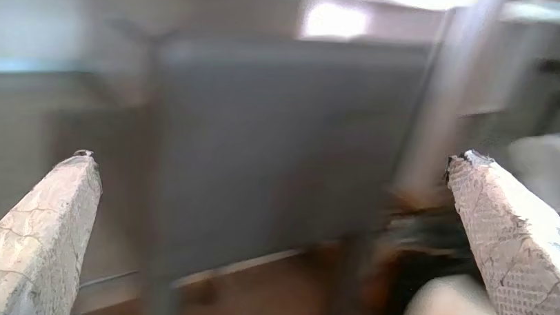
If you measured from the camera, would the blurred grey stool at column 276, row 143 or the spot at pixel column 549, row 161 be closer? Pretty sure it's the blurred grey stool at column 276, row 143.
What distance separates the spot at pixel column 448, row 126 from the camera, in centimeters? 148.7 centimeters from the camera.
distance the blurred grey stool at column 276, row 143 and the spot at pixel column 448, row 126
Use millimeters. Approximately 1171 millimeters.
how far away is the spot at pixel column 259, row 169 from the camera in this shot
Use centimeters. Looks like 45.2 centimeters.
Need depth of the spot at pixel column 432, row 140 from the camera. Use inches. Around 59.3 inches.
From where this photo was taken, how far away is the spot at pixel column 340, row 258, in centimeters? Approximately 66.7 centimeters.
